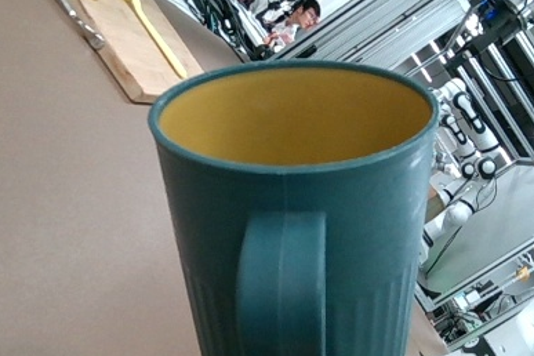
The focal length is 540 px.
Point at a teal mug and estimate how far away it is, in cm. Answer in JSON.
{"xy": [293, 203], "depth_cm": 12.0}
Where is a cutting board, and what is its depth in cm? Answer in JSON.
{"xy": [131, 54], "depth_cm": 57.8}
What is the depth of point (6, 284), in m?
0.255
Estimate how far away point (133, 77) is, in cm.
54.0
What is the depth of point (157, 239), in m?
0.423
